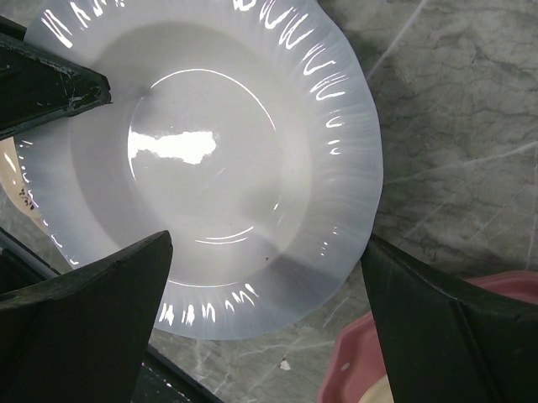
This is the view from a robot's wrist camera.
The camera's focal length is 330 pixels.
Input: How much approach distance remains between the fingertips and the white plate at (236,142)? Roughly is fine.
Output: ~0.06 metres.
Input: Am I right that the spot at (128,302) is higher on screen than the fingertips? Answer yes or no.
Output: No.
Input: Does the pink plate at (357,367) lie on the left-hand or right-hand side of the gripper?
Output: Right.
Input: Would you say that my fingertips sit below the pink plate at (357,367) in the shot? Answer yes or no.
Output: No.
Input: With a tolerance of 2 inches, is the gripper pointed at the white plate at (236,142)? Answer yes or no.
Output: Yes.
